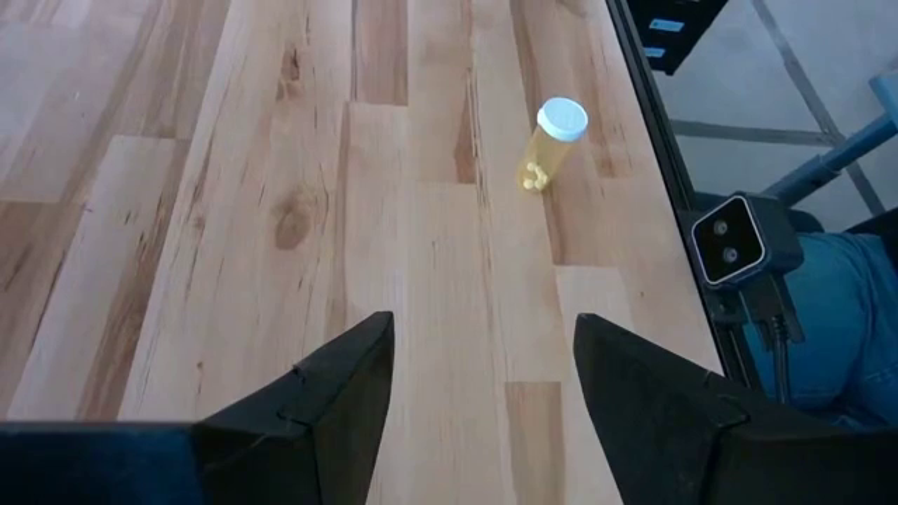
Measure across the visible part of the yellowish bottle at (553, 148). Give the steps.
Physical size ≈ 2.4 cm
Edge pixels: (533, 134), (566, 157)
Size in pixels = √((566 − 533)² + (157 − 134)²) = 40 px
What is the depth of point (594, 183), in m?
0.313
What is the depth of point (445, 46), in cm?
35.2
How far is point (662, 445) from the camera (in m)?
0.072
